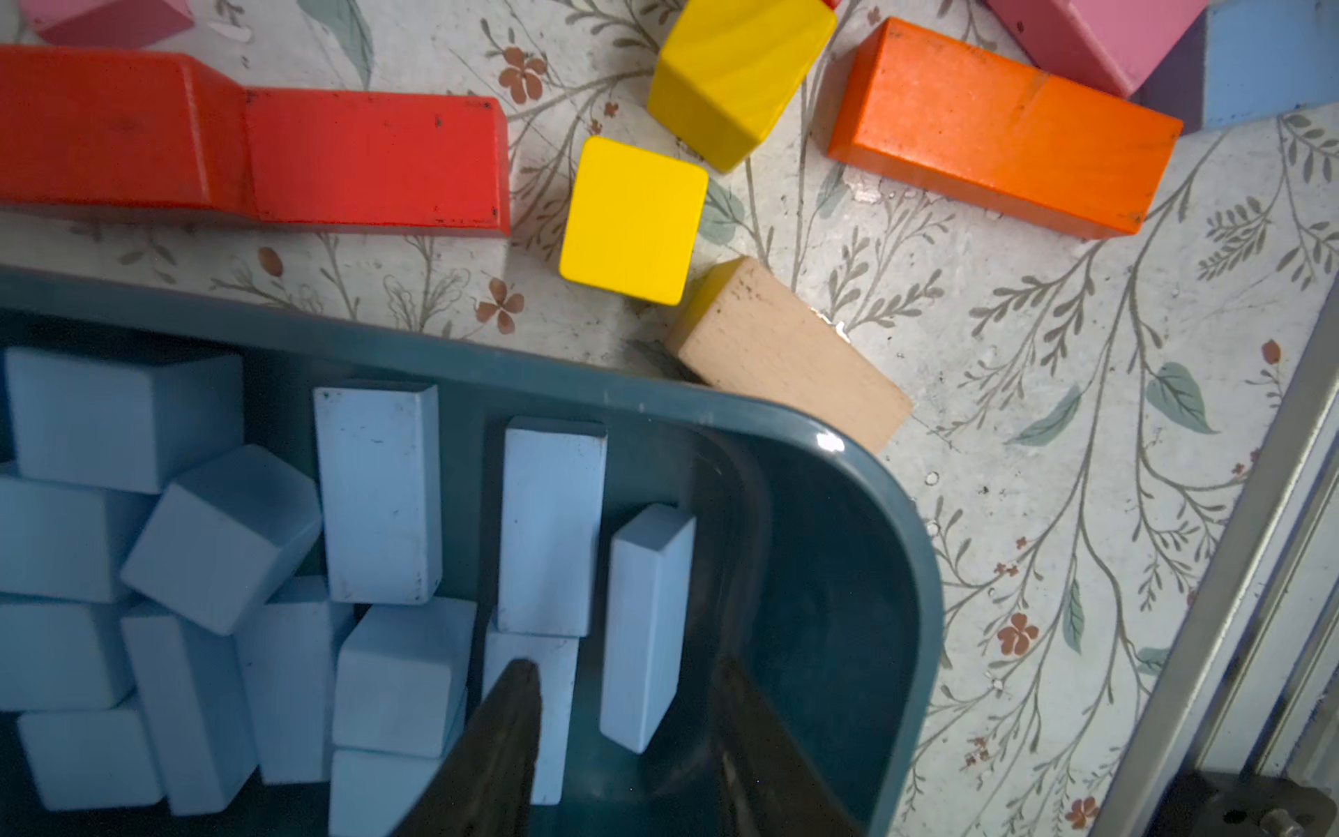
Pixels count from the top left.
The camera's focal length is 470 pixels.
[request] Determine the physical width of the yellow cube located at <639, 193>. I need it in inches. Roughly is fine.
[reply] 1 in
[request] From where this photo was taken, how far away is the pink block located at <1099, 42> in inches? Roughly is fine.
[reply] 5 in
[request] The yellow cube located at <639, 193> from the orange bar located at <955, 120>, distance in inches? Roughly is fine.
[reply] 3 in
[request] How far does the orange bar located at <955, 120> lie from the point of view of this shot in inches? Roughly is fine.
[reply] 5 in
